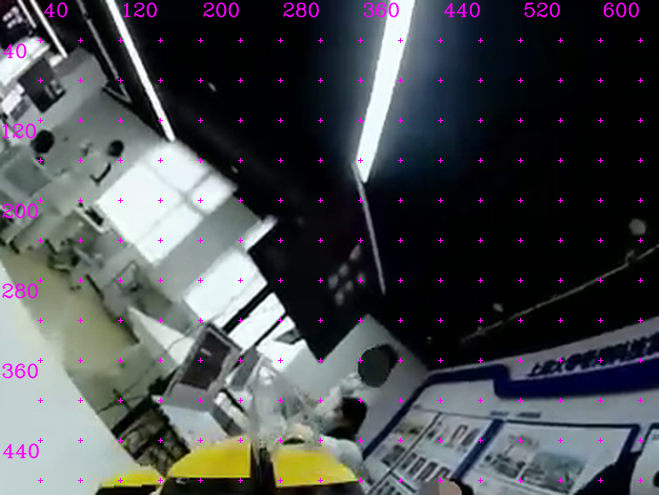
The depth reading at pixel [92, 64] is 4.91 meters.
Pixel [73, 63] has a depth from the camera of 4.62 meters.
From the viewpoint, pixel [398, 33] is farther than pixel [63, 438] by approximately 1.08 meters.
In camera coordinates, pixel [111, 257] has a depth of 4.29 meters.
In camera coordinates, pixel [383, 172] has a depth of 3.09 meters.
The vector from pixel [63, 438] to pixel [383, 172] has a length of 2.96 meters.
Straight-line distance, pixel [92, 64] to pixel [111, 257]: 3.69 meters.
